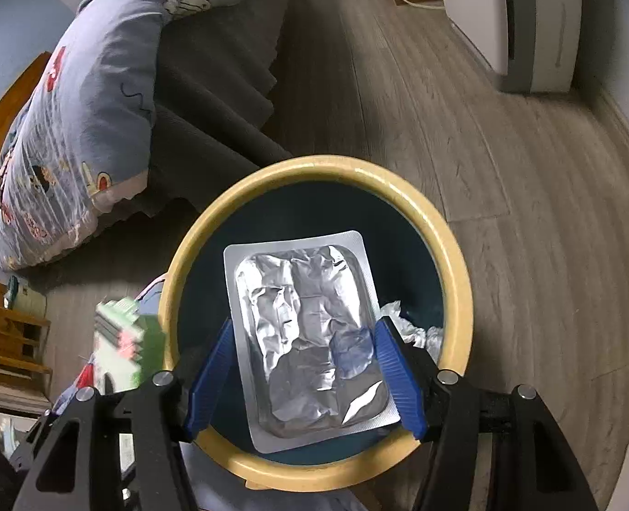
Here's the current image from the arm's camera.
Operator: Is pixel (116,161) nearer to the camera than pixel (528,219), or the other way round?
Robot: pixel (116,161)
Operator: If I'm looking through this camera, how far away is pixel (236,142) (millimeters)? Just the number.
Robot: 375
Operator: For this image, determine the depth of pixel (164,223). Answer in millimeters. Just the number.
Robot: 708
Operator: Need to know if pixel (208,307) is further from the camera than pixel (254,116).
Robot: no
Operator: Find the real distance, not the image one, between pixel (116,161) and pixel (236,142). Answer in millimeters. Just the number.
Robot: 201
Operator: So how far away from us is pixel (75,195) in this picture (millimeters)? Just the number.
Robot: 370
